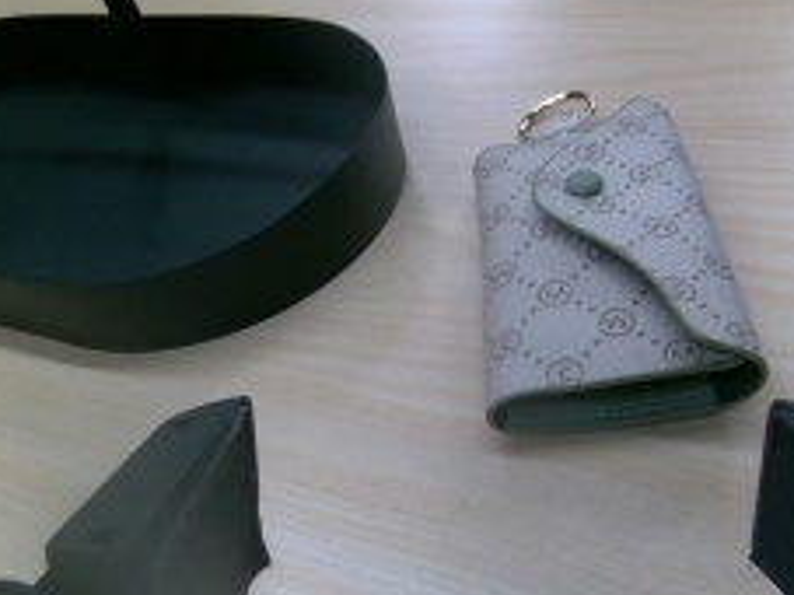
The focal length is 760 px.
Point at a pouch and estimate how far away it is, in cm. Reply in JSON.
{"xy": [610, 257], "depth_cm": 19.3}
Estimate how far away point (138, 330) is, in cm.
23.1
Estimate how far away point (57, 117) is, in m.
0.351
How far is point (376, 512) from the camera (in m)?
0.186
